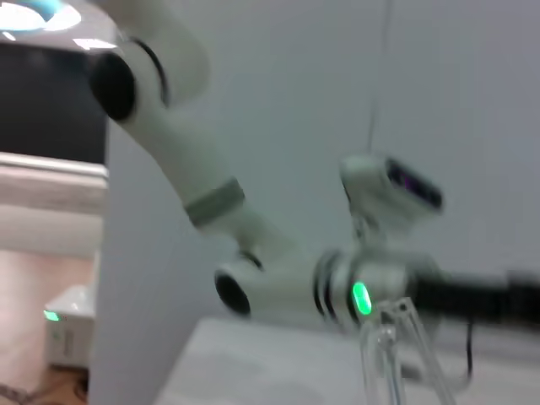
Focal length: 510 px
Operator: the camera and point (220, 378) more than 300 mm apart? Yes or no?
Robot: Yes
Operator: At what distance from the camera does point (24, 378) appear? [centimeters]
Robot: 199.3 cm
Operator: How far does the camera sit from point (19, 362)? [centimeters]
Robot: 211.5 cm
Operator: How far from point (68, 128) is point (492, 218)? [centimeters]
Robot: 501.2 cm
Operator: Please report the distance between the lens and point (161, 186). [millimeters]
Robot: 743 mm
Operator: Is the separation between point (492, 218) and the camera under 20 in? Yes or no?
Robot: No
